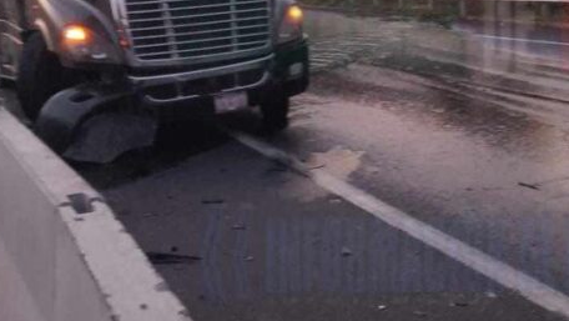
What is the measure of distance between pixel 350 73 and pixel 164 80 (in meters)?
6.78

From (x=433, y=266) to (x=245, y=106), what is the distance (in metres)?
4.71

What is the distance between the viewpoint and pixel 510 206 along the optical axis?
333 inches

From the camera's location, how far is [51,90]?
40.2 ft

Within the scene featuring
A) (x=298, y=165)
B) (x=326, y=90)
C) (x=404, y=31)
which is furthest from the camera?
(x=404, y=31)

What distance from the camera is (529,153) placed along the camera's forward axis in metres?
10.4

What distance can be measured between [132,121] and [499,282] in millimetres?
5122

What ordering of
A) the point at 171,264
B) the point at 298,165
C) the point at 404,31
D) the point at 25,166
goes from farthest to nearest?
1. the point at 404,31
2. the point at 298,165
3. the point at 171,264
4. the point at 25,166

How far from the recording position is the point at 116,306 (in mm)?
3878

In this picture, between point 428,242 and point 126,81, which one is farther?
point 126,81

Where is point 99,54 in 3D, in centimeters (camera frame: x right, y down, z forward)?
(-163, -94, 1100)

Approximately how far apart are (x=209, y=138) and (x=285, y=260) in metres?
4.92

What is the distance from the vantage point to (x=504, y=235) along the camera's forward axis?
303 inches

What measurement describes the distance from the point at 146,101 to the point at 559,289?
5.35 meters

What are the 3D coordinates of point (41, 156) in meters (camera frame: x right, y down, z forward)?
(-1.22, -0.02, 6.36)

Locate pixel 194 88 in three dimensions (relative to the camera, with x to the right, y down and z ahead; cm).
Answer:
(-81, -66, 1120)

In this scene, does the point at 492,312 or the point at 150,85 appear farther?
the point at 150,85

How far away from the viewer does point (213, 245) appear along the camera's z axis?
7991mm

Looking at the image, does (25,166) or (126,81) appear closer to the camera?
(25,166)

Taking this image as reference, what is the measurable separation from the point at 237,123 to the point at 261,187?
3469 millimetres

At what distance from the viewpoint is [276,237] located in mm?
8072

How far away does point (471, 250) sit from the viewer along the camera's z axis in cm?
737

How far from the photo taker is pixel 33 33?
12.4 metres
